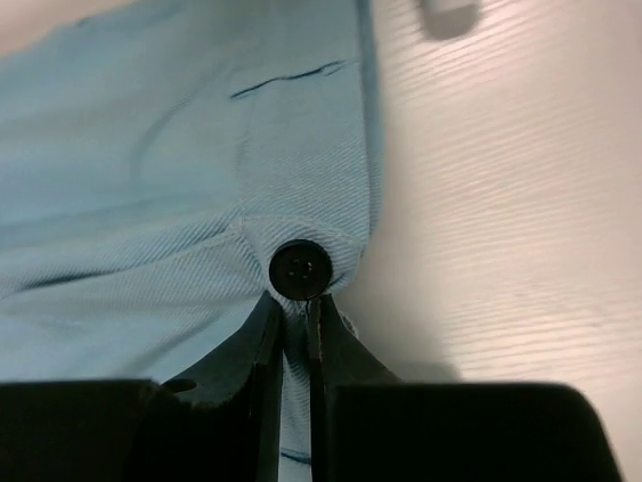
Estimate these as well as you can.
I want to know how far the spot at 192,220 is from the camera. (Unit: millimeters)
208 mm.
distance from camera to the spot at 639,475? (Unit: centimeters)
23.7 cm.
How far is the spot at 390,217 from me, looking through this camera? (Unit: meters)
0.245 m.
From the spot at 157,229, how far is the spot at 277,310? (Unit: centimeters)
11.7 cm.
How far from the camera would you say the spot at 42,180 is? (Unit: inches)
9.4 in.
